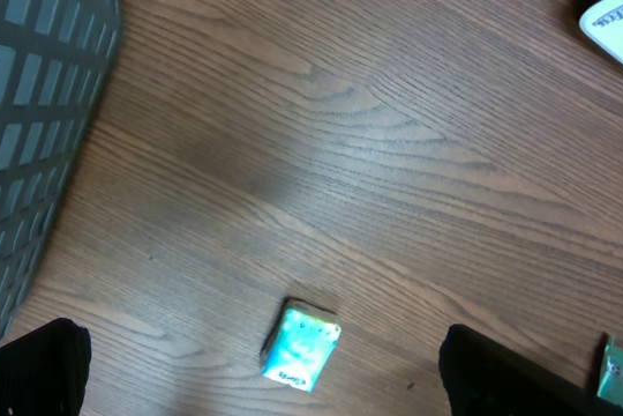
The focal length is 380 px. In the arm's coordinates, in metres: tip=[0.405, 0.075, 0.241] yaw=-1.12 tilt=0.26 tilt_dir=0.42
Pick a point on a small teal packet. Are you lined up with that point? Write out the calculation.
Small teal packet: at (301, 344)
Spot straight below the gripper: (258, 192)
Gap right in the image: about 0.039 m
Gap up in the image: about -0.135 m
Image right, in the arm's axes = (cos(yaw), sin(yaw)) = (cos(-1.12), sin(-1.12)) = (0.436, -0.900)
Image up, in the arm's axes = (-sin(yaw), cos(yaw)) = (0.900, 0.436)
Move = gap right * image right + gap up * image up = 0.039 * (0.436, -0.900) + (-0.135) * (0.900, 0.436) = (-0.104, -0.094) m
New position = tip + move = (0.405, 0.075) + (-0.104, -0.094) = (0.301, -0.019) m
Length of the move = sqrt((-0.104)^2 + (-0.094)^2) = 0.140 m
Lined up (within 0.02 m)? 0.140 >= 0.02, so no
